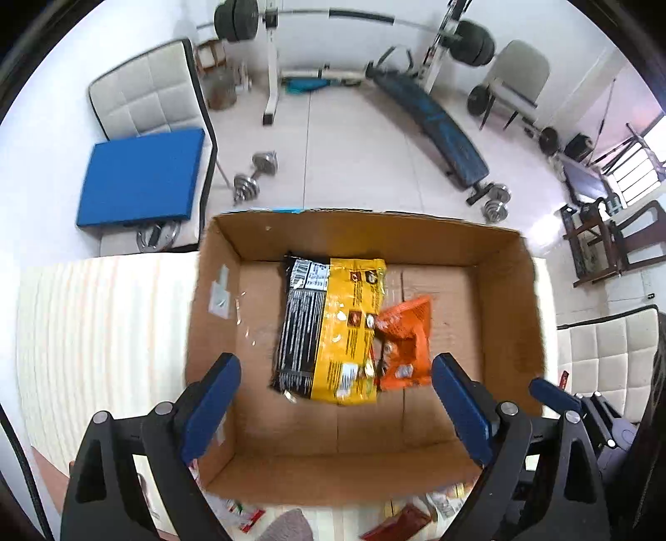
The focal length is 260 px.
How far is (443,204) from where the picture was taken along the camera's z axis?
1.204m

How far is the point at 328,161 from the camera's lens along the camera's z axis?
1.220 m

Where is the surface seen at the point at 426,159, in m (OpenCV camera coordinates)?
(0.530, -0.689, 1.284)

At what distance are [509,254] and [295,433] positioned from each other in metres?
0.335

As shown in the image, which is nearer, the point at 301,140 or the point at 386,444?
the point at 386,444

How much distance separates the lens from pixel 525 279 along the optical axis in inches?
9.51

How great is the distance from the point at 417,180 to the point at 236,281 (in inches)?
48.02

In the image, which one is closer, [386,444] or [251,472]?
[251,472]

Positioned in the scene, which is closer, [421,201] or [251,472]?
[251,472]

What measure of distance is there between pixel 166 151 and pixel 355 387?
0.755 meters

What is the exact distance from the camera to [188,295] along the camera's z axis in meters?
0.287

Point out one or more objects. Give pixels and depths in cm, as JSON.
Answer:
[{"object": "cardboard box", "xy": [495, 258], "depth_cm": 29.4}, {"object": "yellow packet", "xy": [341, 328], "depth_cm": 26.8}]

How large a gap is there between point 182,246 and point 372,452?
2.162ft

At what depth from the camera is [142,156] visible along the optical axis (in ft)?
1.715

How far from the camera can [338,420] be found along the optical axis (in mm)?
257

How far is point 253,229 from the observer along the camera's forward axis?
23.5 centimetres

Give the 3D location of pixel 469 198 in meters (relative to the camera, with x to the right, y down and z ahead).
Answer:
(0.733, -0.436, 1.194)

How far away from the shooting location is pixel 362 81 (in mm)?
1401
